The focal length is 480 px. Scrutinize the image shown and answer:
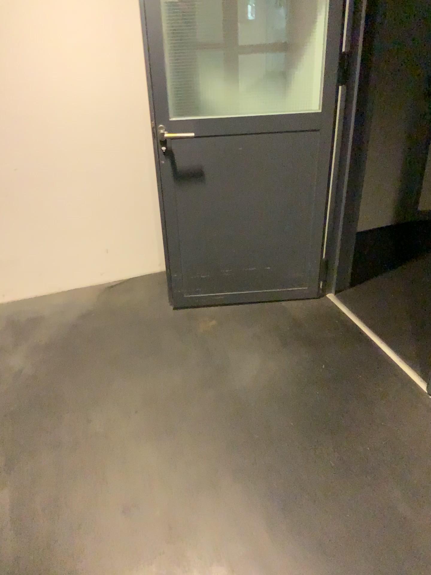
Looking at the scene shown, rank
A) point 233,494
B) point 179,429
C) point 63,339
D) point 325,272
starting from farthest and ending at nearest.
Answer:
point 325,272
point 63,339
point 179,429
point 233,494

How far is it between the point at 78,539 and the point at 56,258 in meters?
1.73

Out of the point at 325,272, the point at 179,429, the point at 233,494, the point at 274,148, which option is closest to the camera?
the point at 233,494

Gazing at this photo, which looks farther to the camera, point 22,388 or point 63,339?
point 63,339

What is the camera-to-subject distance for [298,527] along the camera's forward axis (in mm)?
1590

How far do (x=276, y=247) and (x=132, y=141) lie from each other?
102 centimetres

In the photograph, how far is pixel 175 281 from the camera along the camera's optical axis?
8.74ft

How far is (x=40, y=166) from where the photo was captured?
2627mm

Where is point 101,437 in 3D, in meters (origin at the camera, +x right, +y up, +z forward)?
(-0.47, -0.64, 1.96)

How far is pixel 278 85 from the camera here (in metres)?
2.21

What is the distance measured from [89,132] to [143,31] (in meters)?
0.74

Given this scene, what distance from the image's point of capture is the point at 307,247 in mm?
2641

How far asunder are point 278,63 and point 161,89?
54 centimetres

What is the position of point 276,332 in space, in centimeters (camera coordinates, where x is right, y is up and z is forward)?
(33, -27, 253)

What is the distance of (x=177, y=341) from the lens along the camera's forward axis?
251 cm

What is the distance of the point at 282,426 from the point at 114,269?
5.20 ft

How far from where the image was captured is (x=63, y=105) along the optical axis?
252cm

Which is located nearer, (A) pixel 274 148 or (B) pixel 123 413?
(B) pixel 123 413

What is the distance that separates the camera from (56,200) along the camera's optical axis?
2.74 meters

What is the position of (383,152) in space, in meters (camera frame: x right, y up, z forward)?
(1.18, 0.90, 3.34)

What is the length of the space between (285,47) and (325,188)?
27.7 inches

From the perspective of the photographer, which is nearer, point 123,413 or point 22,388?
point 123,413

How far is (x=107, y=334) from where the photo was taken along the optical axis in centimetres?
259
